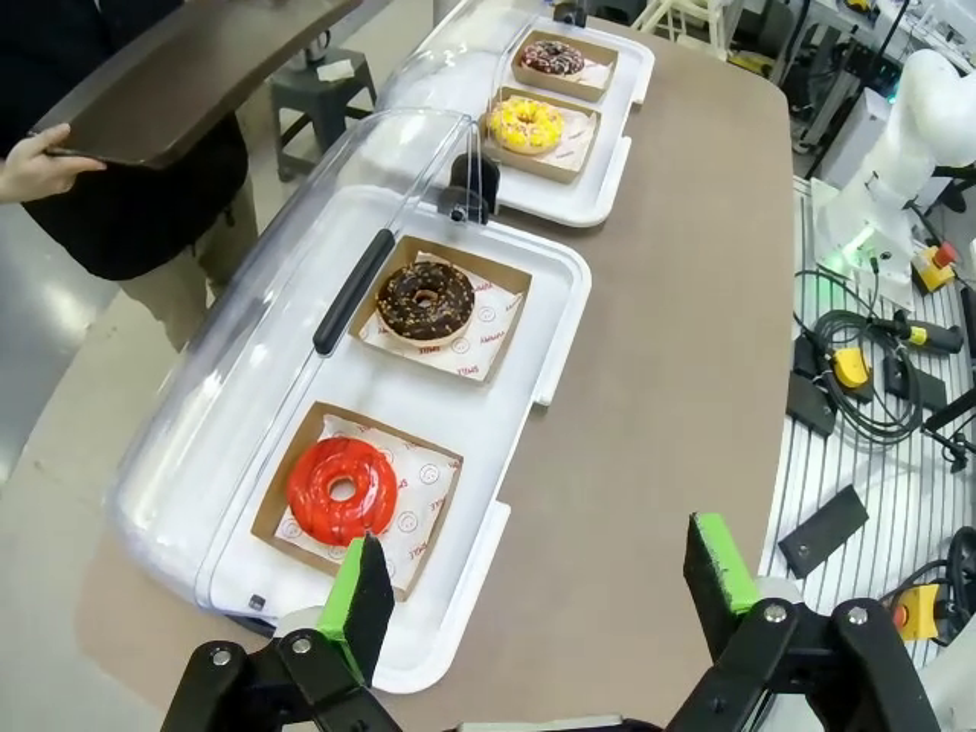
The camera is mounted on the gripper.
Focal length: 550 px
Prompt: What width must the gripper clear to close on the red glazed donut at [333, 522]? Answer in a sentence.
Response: My estimate is 3.6 inches.

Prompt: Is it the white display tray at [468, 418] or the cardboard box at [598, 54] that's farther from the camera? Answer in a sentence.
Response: I'd go with the cardboard box.

